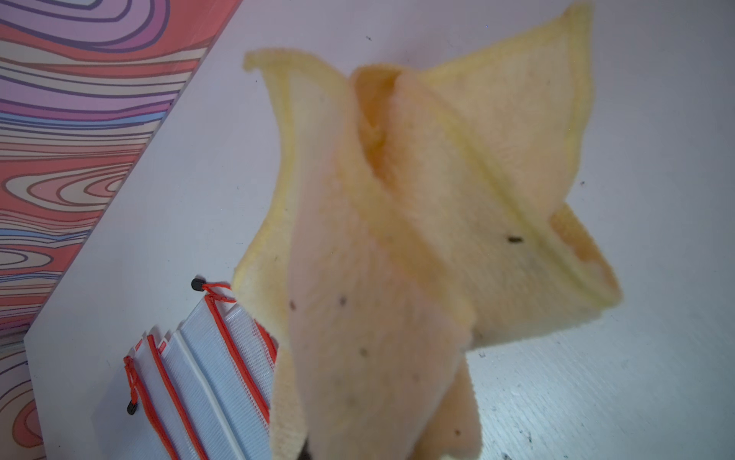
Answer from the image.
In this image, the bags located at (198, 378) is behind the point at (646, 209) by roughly 16.3 cm.
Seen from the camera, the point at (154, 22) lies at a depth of 32.4 cm.
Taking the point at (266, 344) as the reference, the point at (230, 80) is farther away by 4.9 cm.
